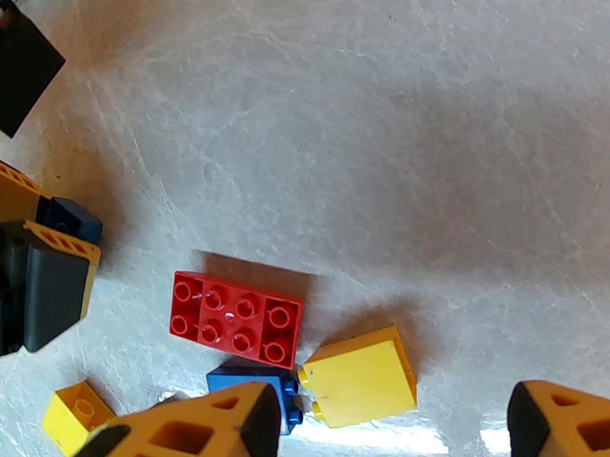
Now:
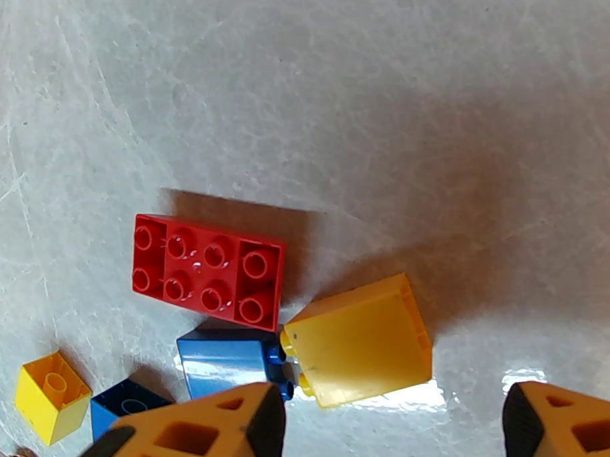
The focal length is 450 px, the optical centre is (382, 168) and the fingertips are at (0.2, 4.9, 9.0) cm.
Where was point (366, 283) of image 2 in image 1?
[365, 333]
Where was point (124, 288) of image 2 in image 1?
[155, 330]
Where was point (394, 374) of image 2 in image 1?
[388, 403]
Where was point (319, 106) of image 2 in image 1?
[330, 191]
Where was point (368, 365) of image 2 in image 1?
[367, 396]
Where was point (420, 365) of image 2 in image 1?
[408, 396]
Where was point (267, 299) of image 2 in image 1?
[287, 343]
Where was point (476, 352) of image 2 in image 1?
[452, 388]
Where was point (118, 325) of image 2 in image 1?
[147, 360]
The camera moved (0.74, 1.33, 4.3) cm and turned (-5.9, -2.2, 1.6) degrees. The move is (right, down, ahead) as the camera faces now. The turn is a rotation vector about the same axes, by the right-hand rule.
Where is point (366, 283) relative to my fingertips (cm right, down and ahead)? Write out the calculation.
Same point in image 1: (365, 333)
Lens distortion: small
Corrected for the turn = (365, 333) rotated by (5.9, 2.2, -1.6) degrees = (386, 282)
Disparity in x = 386 - 366 = 20 px
Pixels from centre = 386 - 382 = 4 px
Depth = (focal length · move right - pixels from centre · move ahead) / disparity = (450 · 0.74 - 4 · 4.3) / 20 = (333 - 17.2) / 20 = 315.8 / 20 = 15.8 cm
Right of the camera = (x - centre x) · depth / focal length = (366 - 382) · 15.8 / 450 = -0.6 cm
Down from the camera = (y - centre y) · depth / focal length = (283 - 168) · 15.8 / 450 = 4.0 cm
From the fingertips = (right, down, depth) - fingertips = (-0.6, 4.0, 15.8) - (0.2, 4.9, 9.0) = (-0.8, -0.9, 6.8) cm
If I closed now, would that point be between the fingertips? no
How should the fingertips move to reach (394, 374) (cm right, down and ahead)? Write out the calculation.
Same point in image 1: (388, 403)
Lens distortion: too large to triangulate
Depth ≈ 12.8 cm
Right of the camera ≈ 0.4 cm
Down from the camera ≈ 6.4 cm
From the fingertips = (right, down, depth) - fingertips = (0.4, 6.4, 12.8) - (0.2, 4.9, 9.0) = (0.2, 1.5, 3.8) cm
If I closed now, would that point be between the fingertips? no
